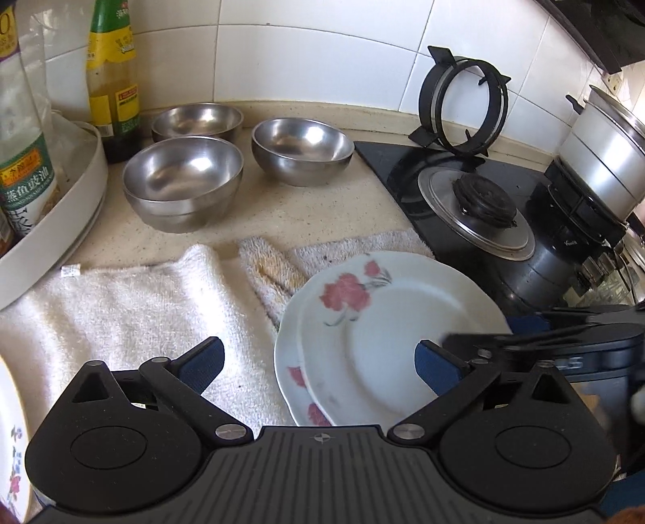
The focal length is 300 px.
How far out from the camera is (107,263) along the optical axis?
0.713ft

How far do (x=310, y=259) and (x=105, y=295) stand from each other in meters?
0.176

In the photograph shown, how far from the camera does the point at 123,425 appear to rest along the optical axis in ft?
0.167

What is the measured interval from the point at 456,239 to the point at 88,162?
417 mm

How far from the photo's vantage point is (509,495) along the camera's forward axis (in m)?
0.033

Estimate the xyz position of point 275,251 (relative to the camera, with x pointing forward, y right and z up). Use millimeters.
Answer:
(247, -39, 8)

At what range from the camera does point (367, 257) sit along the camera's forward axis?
0.245m

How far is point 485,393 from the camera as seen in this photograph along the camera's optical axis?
0.075 metres

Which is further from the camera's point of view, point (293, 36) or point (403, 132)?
point (403, 132)

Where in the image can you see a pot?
[600, 153]

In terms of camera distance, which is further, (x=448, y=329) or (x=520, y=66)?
(x=520, y=66)

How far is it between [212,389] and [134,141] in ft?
1.079

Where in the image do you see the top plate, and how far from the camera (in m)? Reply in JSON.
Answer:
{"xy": [383, 334], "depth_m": 0.212}

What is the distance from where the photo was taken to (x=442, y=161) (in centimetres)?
46.1

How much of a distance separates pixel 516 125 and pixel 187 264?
2.549ft

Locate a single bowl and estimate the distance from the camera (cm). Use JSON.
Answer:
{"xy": [303, 149], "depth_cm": 34.2}

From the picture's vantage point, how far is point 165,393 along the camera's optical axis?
0.230 feet

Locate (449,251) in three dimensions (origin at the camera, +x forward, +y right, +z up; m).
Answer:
(0.304, 0.136, 0.012)

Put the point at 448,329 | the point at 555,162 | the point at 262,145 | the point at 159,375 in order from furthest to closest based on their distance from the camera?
the point at 555,162
the point at 262,145
the point at 448,329
the point at 159,375

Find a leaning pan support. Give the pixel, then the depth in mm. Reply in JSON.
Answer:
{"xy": [461, 101], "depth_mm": 501}

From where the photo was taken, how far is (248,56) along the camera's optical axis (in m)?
0.343
